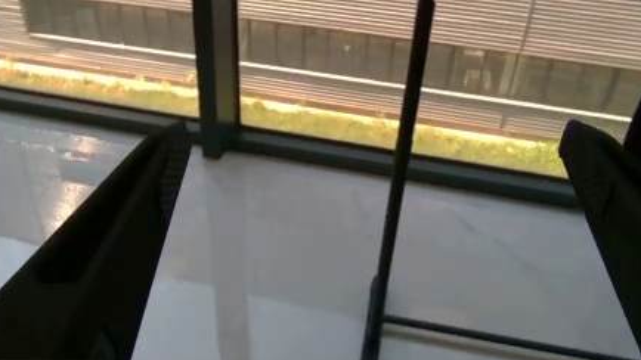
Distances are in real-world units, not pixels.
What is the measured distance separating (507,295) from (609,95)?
25.18 inches

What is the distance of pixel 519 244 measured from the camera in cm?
127.1

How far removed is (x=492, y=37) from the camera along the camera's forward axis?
4.222 feet

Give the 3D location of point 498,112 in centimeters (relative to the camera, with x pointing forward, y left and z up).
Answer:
(138.2, -51.8, 19.7)

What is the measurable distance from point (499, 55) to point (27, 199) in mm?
1261

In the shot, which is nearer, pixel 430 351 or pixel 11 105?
pixel 430 351

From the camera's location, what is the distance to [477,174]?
141.7cm

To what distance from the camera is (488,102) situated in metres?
1.373

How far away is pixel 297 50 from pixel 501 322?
90.0 cm

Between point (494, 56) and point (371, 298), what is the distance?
764 mm

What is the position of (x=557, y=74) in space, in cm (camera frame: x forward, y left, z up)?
(130.3, -65.8, 29.4)

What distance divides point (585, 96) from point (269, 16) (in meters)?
0.923

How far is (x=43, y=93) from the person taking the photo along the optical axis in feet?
5.099

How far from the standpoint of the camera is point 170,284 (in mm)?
1036

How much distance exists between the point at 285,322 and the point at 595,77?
1.046 metres

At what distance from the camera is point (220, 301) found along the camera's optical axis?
0.999 metres

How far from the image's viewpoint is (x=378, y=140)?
58.46 inches

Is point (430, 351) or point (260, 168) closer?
point (430, 351)

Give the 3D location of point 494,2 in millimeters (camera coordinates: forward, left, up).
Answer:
(1242, -462, 475)

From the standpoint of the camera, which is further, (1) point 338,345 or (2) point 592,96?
(2) point 592,96

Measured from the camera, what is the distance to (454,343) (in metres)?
1.037
